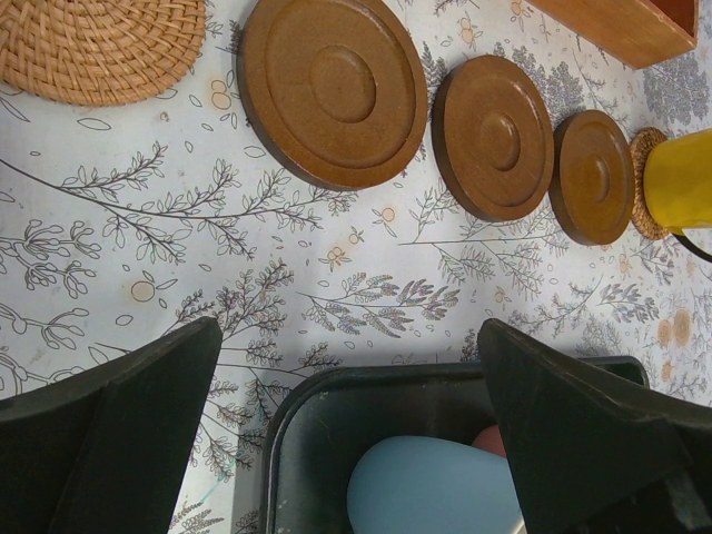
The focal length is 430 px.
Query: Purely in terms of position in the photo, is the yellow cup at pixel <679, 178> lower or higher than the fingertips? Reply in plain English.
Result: The yellow cup at pixel <679, 178> is higher in the photo.
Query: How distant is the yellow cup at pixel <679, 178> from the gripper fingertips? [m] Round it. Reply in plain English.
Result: The yellow cup at pixel <679, 178> is 0.36 m away.
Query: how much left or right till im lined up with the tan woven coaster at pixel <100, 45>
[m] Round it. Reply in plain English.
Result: About 0.10 m to the left.
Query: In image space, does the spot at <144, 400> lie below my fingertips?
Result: Yes.
